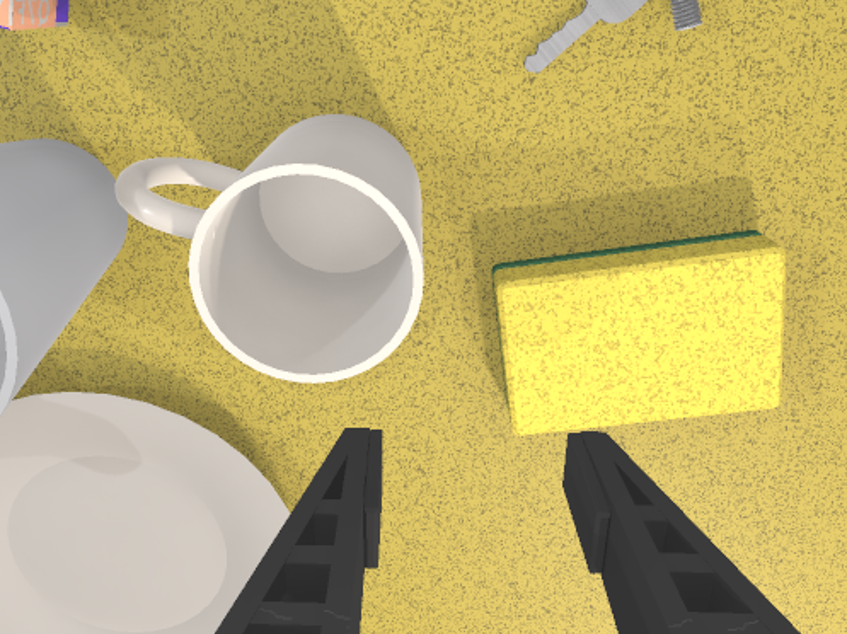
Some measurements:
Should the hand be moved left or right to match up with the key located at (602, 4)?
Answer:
Right.
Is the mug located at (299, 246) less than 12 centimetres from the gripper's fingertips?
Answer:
No.
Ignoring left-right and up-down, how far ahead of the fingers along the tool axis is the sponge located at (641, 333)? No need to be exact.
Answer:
17 centimetres.
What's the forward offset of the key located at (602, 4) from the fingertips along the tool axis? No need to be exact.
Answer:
19 centimetres.
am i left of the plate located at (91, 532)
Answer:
No.
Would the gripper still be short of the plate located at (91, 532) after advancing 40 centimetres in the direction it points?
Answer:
No.
